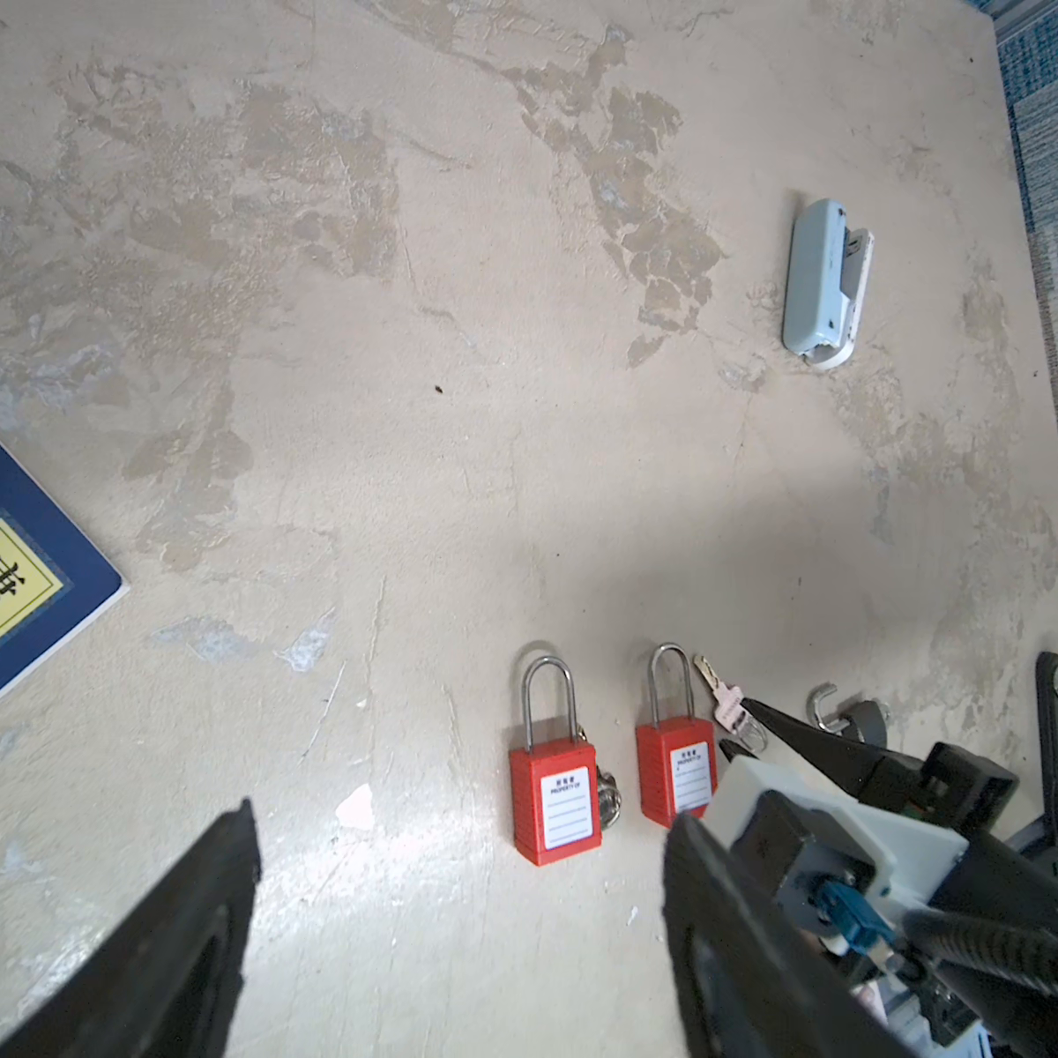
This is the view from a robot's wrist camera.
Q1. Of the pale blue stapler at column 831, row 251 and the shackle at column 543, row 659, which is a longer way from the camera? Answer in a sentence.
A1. Between the pale blue stapler at column 831, row 251 and the shackle at column 543, row 659, the greater distance from the camera belongs to the pale blue stapler.

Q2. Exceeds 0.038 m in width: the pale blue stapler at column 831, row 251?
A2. Yes

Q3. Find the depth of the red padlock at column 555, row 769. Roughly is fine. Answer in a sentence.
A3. The image puts the red padlock at column 555, row 769 at a depth of 0.28 m.

